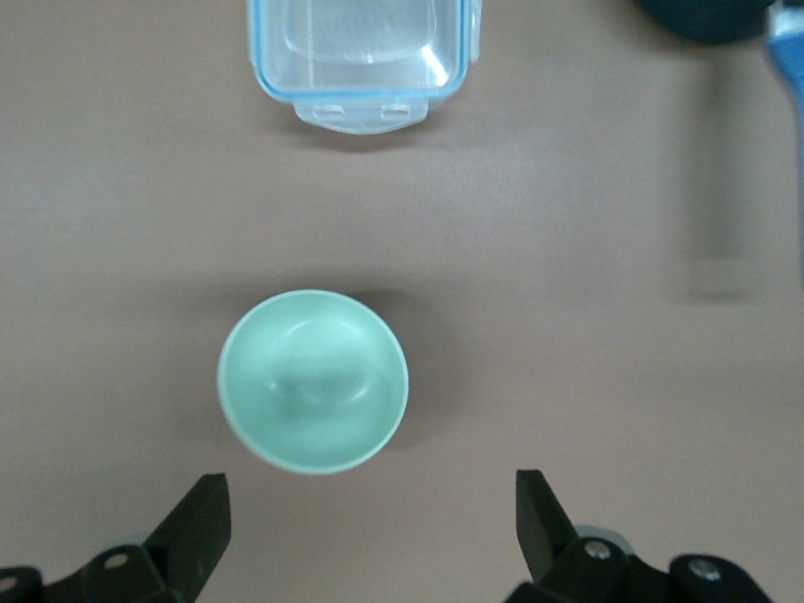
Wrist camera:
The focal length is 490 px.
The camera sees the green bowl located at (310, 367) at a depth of 38.7 cm.
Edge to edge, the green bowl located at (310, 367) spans 13.8 cm.
